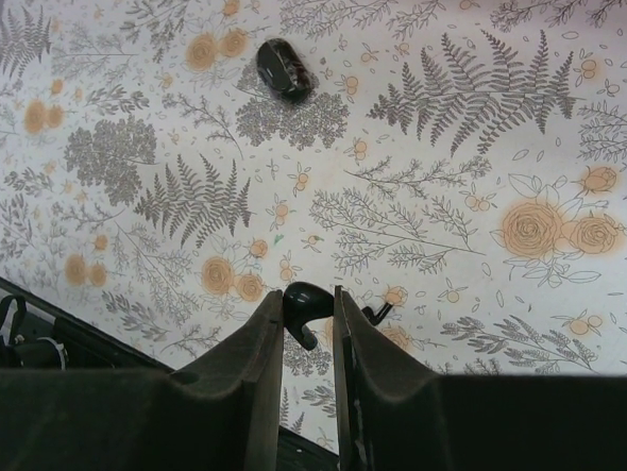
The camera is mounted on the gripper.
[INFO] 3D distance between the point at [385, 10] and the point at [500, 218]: 0.206 meters
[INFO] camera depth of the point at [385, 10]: 0.368 meters
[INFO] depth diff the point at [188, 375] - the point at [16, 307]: -0.473 meters
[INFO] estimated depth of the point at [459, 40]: 0.341 meters
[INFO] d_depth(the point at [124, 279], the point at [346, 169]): 0.104 meters
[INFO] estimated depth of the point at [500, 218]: 0.323 meters
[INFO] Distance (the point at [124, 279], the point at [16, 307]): 0.194 meters
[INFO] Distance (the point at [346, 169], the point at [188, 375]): 0.318 meters
